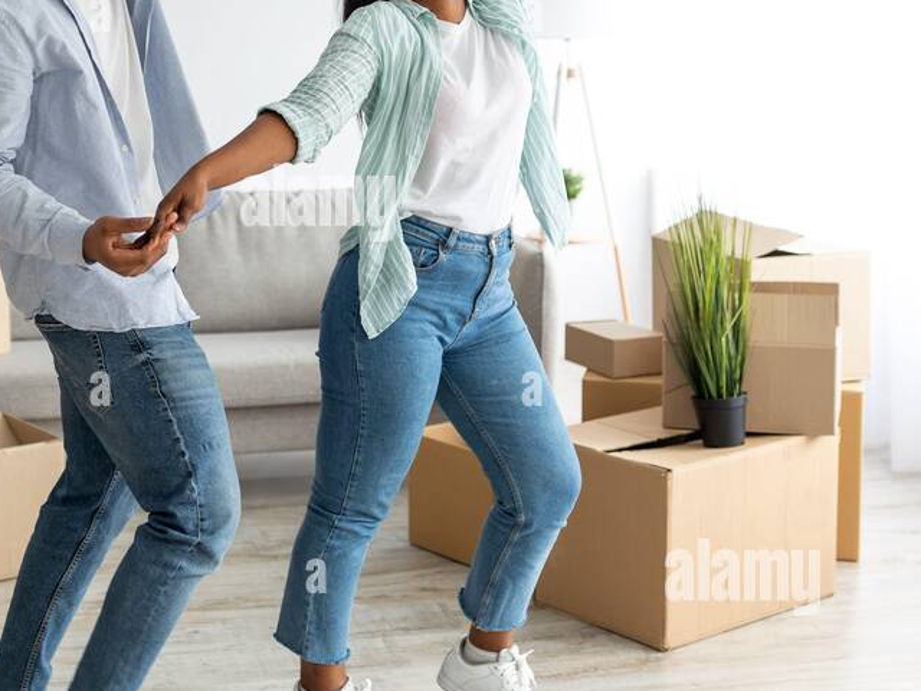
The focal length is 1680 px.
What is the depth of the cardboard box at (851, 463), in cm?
350.0
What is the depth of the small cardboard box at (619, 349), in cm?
356.1
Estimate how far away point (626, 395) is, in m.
3.529
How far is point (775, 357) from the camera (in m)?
3.205
